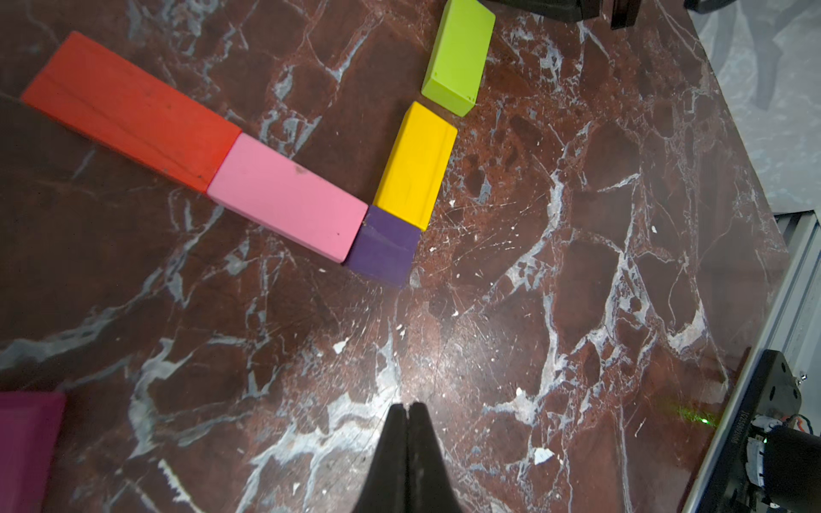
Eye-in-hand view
The purple cube located at [383, 250] is roughly 30 millimeters across.
The true width of the yellow bar located at [420, 155] is 30 millimeters.
Looking through the camera, the yellow bar located at [420, 155] is about 152 millimeters away.
To fit around the pink bar located at [263, 186], the fingers should spread 29 millimeters.
Based on the photo, the length of the yellow bar located at [420, 155] is estimated at 59 millimeters.
